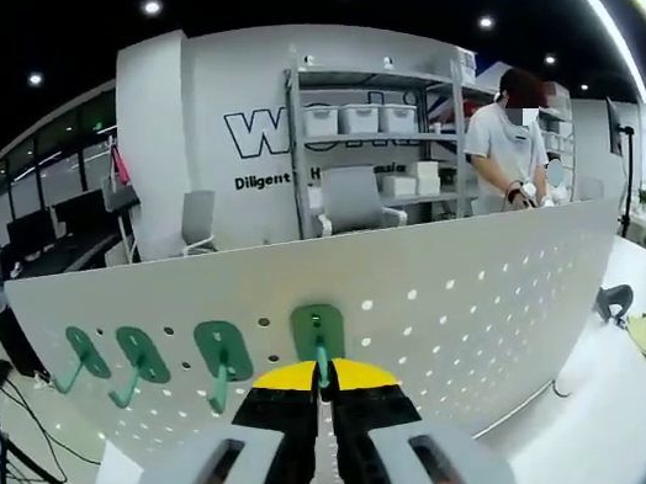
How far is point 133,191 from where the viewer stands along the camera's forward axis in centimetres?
182.9

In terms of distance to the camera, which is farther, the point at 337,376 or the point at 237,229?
the point at 237,229

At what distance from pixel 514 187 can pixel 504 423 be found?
107.6 centimetres

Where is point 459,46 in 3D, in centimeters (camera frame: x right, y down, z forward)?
(177.7, -251.9, 230.4)

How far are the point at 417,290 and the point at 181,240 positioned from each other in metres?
2.459

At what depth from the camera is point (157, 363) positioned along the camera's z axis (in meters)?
0.117

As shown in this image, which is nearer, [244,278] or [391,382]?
[391,382]

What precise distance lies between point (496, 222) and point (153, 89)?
260.4cm

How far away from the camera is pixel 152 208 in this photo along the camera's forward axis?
2.012 m

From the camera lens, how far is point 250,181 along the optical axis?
239.9 cm

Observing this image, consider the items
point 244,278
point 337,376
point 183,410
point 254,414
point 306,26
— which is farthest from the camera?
point 306,26

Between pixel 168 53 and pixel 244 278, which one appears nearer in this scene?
pixel 244 278

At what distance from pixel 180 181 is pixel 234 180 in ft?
1.767

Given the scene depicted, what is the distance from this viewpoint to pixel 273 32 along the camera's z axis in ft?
6.370

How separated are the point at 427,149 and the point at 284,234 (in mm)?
1848

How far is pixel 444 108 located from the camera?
246.3 cm

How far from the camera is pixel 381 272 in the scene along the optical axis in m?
0.124

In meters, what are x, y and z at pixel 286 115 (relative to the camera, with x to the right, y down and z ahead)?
(-0.344, -1.210, 2.263)

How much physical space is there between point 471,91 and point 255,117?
222.3cm

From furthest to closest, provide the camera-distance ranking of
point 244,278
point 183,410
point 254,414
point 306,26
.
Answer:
point 306,26 → point 183,410 → point 244,278 → point 254,414

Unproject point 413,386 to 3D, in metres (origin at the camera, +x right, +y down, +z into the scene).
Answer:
(0.068, 0.108, 0.165)

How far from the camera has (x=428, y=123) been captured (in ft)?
8.225

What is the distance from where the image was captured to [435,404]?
186 mm
